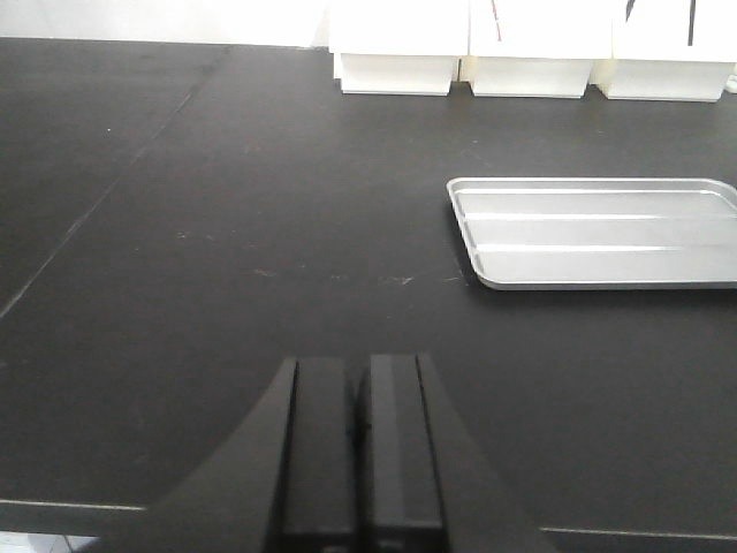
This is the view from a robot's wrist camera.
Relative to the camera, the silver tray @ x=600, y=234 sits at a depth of 41.8 centimetres.
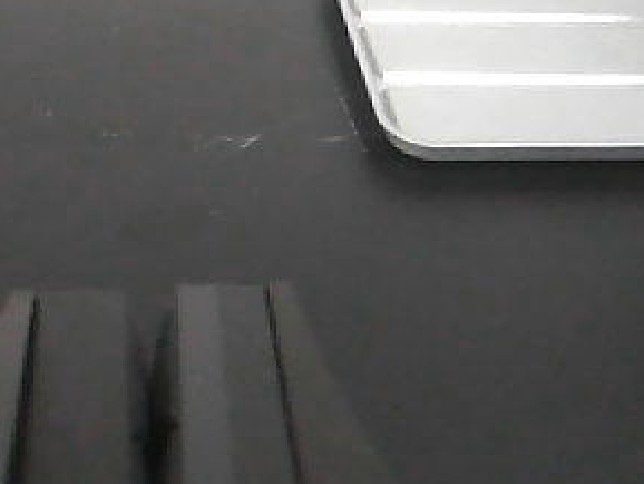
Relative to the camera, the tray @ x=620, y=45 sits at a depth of 43.6 centimetres.
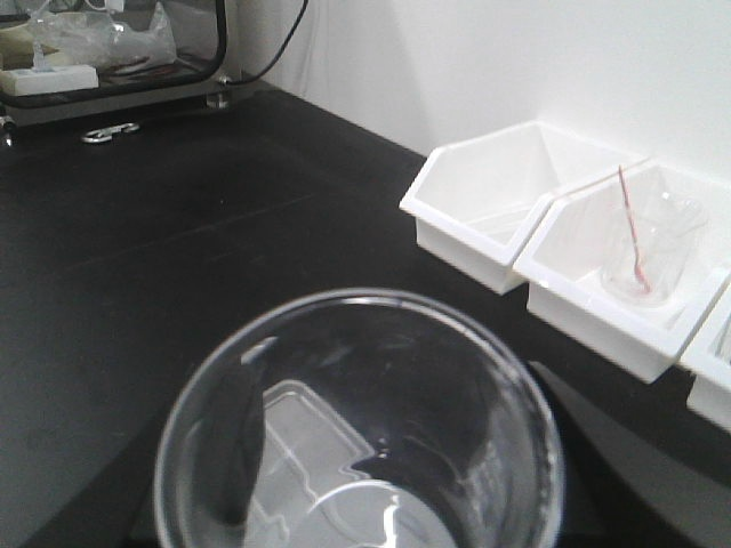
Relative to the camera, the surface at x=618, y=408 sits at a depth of 47.2 centimetres.
